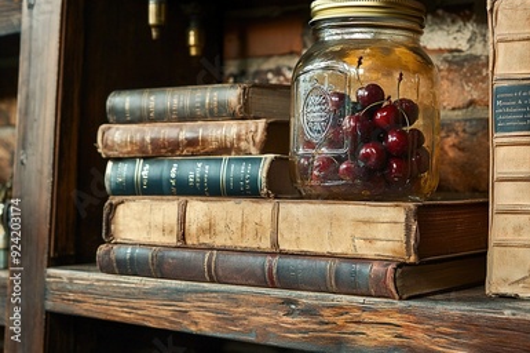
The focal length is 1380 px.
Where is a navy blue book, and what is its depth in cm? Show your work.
Pixel: (201, 177)
Edge pixels: (105, 175), (292, 178)
Apparent span = sqrt((292 - 105)^2 + (178 - 175)^2) = 187 px
Real span: about 14.0 cm
Depth = focal length * real span / apparent span = 1380 * 14.0 / 187 = 103.3 cm
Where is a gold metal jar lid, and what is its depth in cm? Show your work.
Pixel: (368, 7)
Edge pixels: (311, 6), (424, 8)
Apparent span = sqrt((424 - 311)^2 + (8 - 6)^2) = 113 px
Real span: about 8.2 cm
Depth = focal length * real span / apparent span = 1380 * 8.2 / 113 = 100.1 cm
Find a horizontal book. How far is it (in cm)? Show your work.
Pixel: (292, 269)
Edge pixels: (97, 261), (482, 280)
Apparent span = sqrt((482 - 97)^2 + (280 - 261)^2) = 385 px
Real span: about 27.5 cm
Depth = focal length * real span / apparent span = 1380 * 27.5 / 385 = 98.6 cm
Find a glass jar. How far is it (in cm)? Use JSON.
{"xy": [365, 102], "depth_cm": 98.3}
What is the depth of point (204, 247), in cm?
102.3
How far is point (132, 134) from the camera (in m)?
1.08
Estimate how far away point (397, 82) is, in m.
1.01
